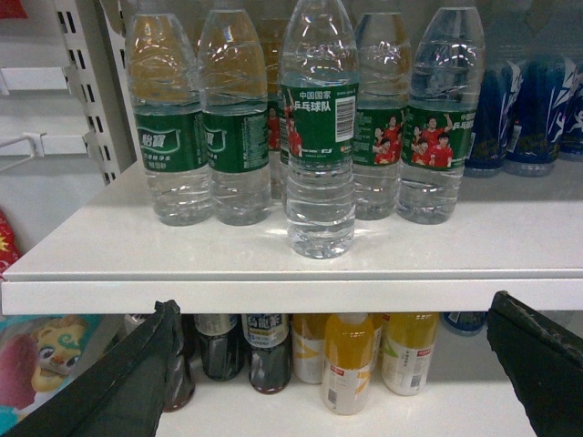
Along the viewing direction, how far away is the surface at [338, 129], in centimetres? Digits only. 26.6
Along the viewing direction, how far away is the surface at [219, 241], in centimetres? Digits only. 35.1
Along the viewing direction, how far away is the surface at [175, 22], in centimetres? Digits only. 30.7
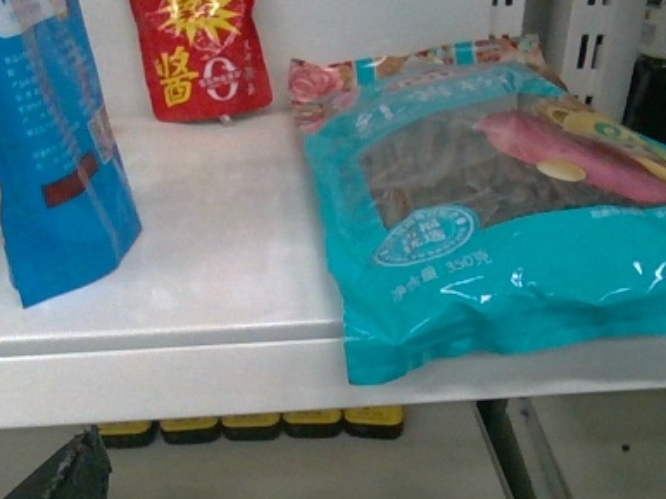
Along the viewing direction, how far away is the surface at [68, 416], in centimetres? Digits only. 27.0
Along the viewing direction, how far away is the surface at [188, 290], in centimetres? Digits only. 30.0
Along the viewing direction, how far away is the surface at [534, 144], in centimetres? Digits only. 33.2
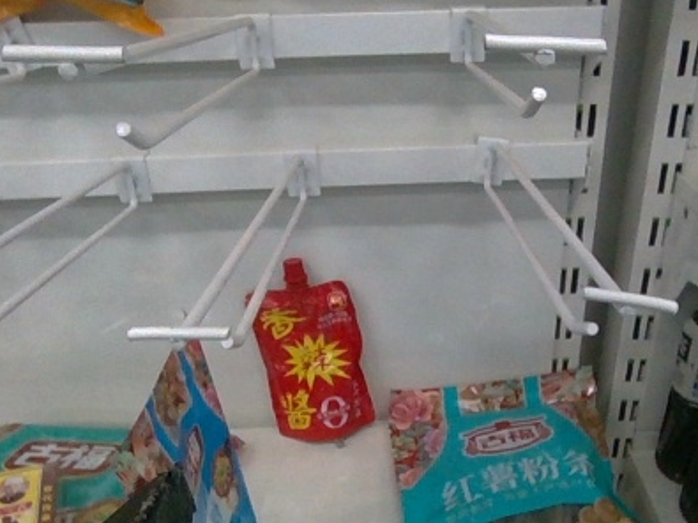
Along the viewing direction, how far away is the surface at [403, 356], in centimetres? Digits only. 66.5
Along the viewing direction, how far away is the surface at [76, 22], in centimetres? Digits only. 52.9
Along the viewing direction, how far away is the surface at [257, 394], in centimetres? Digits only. 68.0
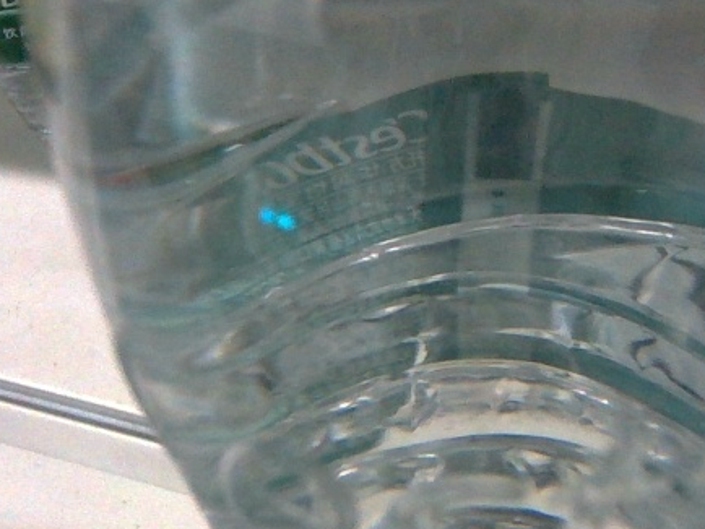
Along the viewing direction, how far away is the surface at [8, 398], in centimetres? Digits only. 27.1
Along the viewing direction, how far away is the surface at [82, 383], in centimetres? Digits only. 26.4
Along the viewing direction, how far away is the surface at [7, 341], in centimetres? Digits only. 28.4
